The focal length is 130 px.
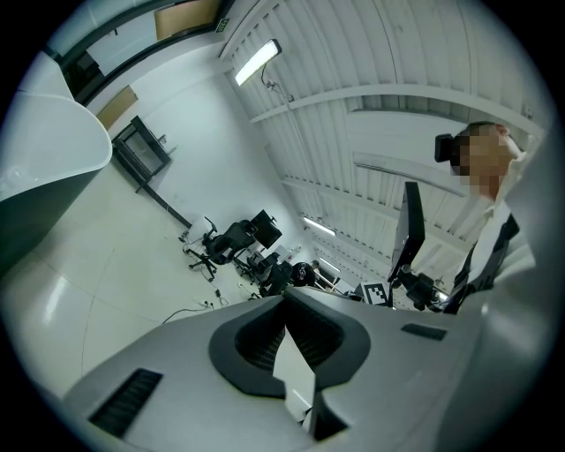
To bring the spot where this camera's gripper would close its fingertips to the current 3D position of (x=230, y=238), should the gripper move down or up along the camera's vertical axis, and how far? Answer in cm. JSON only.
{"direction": "down", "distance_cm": 15.6}

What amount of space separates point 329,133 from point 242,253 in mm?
3513

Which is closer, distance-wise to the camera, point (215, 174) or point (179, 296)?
point (179, 296)

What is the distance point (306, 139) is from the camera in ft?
7.306

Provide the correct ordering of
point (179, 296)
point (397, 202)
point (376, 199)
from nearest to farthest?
point (179, 296), point (397, 202), point (376, 199)

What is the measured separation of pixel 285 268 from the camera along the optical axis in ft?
8.266

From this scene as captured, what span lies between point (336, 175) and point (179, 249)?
9.986 ft

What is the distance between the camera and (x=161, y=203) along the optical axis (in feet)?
7.063

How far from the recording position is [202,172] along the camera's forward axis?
2469mm

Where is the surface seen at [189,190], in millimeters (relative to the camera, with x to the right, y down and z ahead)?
(-1994, -730, 2438)

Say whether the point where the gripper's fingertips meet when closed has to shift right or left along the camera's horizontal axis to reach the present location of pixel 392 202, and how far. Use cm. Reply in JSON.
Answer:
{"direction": "right", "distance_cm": 179.3}

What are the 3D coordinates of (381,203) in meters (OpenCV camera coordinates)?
(1.728, -0.373, 2.025)

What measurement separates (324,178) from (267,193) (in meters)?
1.680

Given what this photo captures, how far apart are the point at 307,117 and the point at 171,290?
2959 millimetres

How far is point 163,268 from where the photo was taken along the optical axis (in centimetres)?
115.9

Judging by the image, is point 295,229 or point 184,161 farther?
point 295,229

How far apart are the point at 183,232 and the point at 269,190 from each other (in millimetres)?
2430

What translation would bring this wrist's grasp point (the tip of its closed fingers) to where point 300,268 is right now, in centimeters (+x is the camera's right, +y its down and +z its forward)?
(37.9, 95.4, 282.2)

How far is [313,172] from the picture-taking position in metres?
2.808

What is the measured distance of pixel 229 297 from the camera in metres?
1.891

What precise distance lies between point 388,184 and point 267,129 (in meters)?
2.751

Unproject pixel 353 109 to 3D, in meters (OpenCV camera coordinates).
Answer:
(0.877, -1.454, 1.244)

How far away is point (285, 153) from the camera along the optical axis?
3.005 metres

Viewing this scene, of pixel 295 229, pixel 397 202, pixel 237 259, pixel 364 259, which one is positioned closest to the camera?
pixel 397 202

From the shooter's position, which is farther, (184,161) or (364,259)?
(364,259)

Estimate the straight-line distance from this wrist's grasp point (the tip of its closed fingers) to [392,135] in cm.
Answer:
164.7

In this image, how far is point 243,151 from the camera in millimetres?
2814
